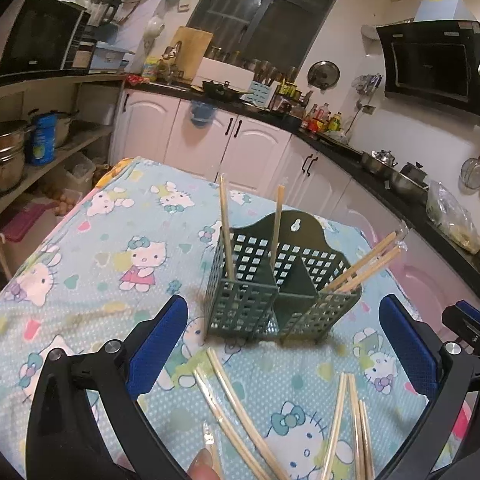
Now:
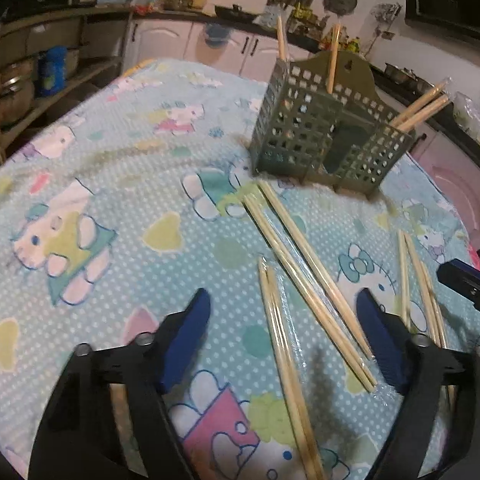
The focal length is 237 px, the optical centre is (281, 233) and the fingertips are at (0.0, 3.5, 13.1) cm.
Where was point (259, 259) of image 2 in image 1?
[203, 422]
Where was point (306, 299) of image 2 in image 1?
[239, 451]
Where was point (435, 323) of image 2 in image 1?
[362, 454]
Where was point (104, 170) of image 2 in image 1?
[81, 330]
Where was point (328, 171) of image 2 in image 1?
[274, 330]
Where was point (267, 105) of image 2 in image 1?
[215, 272]
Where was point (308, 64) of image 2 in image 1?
[254, 230]
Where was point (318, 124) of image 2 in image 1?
[257, 305]
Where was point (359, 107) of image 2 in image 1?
[305, 268]
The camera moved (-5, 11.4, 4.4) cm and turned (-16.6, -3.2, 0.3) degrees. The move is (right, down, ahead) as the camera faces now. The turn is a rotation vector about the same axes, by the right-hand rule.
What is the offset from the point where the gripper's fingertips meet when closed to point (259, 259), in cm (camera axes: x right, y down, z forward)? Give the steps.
In image 1: (203, 422)
Lens distortion: too large to triangulate
Estimated depth ≈ 17.8 cm
Right of the camera = (x - centre x) * depth / focal length = (259 - 281) * 17.8 / 237 = -1.7 cm
Down from the camera = (y - centre y) * depth / focal length = (259 - 233) * 17.8 / 237 = 2.0 cm
From the fingertips = (right, down, depth) - fingertips = (-1.7, 2.0, 17.8) - (0.0, 3.5, 13.1) = (-1.7, -1.5, 4.7) cm
Would closing now pinch that exact spot? no
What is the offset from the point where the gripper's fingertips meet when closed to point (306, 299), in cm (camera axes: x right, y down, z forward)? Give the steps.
In image 1: (239, 451)
Lens distortion: too large to triangulate
Estimated depth ≈ 16.8 cm
Right of the camera = (x - centre x) * depth / focal length = (306 - 281) * 16.8 / 237 = 1.8 cm
Down from the camera = (y - centre y) * depth / focal length = (299 - 233) * 16.8 / 237 = 4.7 cm
From the fingertips = (right, down, depth) - fingertips = (1.8, 4.7, 16.8) - (0.0, 3.5, 13.1) = (1.8, 1.2, 3.7) cm
Would closing now pinch that exact spot? no
